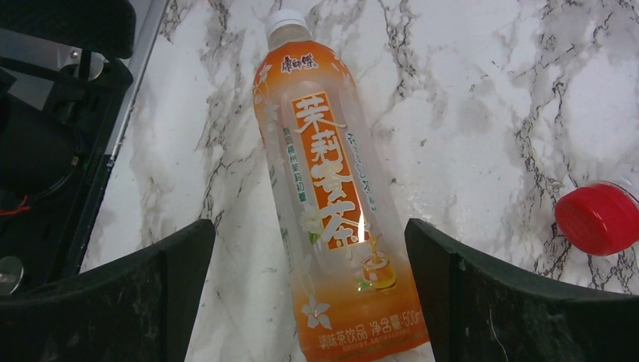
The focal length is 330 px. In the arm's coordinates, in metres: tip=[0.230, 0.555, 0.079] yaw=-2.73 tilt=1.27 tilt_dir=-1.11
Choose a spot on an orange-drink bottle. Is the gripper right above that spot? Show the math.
Orange-drink bottle: at (358, 313)
Where the gripper would land: (307, 223)
Offset right in the picture ≈ 0.022 m
Offset up in the picture ≈ -0.038 m
Picture right, in the arm's axes = (cos(yaw), sin(yaw)) = (cos(-2.73), sin(-2.73)) = (-0.916, -0.400)
Picture up, in the arm's axes = (-sin(yaw), cos(yaw)) = (0.400, -0.916)
Move = offset right * picture right + offset up * picture up = 0.022 * (-0.916, -0.400) + (-0.038) * (0.400, -0.916) = (-0.035, 0.026) m
New position = tip + move = (0.230, 0.555) + (-0.035, 0.026) = (0.195, 0.581) m
Distance to move = sqrt((-0.035)^2 + 0.026^2) = 0.044 m
Lined up (within 0.02 m)? 0.044 >= 0.02, so no
